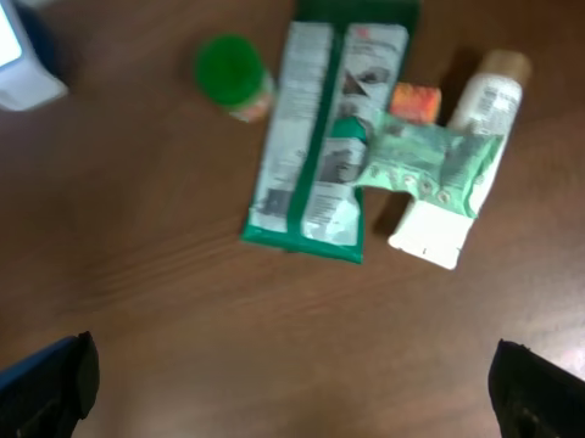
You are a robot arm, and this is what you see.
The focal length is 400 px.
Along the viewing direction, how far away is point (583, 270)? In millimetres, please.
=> 390 mm.
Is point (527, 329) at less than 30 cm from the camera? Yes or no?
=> No.
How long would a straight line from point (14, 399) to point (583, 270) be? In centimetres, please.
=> 46.4 cm.
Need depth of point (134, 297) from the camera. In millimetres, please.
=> 484 mm.
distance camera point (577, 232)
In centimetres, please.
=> 39.3 cm.
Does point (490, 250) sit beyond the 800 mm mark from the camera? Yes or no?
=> No.
